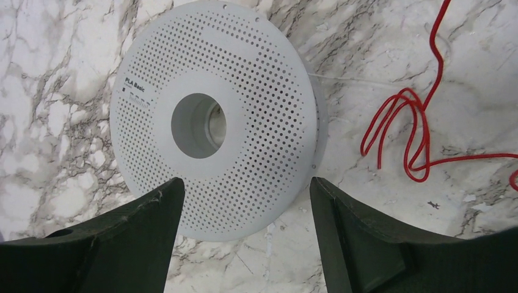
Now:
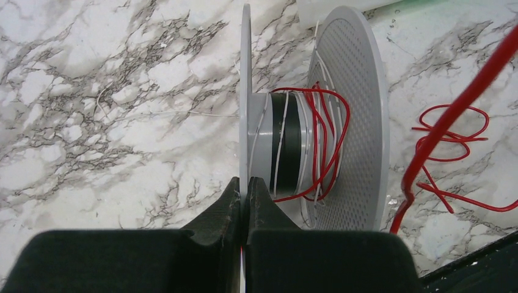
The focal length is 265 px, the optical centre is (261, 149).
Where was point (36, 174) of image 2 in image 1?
[80, 202]
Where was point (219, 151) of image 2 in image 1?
hidden
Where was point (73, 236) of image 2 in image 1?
on the gripper
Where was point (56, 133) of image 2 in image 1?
[85, 161]
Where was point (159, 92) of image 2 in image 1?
hidden
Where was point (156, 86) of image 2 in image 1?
hidden
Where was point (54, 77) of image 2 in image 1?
[70, 105]
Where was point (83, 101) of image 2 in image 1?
[99, 125]
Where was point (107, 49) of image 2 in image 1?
[105, 65]
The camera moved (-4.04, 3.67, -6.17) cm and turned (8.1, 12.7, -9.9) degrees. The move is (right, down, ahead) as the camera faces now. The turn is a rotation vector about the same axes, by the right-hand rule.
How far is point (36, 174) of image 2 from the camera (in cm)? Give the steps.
Same point in image 1: (80, 202)
Lens distortion: small
With the camera's turn undone = (80, 202) rotated by (-8.1, -12.7, 9.9) degrees = (-45, 212)
Parallax in x = -45 - 36 = -81 px
Pixels from centre = -45 - 261 = -306 px
Depth = (focal length · move right - pixels from centre · move ahead) / parallax = (265 · (-4.04) - (-306) · (-6.17)) / (-81) = (-1070.6 - 1888.02) / (-81) = -2958.62 / (-81) = 36.5 cm
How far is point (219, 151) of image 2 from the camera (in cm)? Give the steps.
Same point in image 1: hidden, so can't triangulate
Estimated depth ≈ 32.9 cm
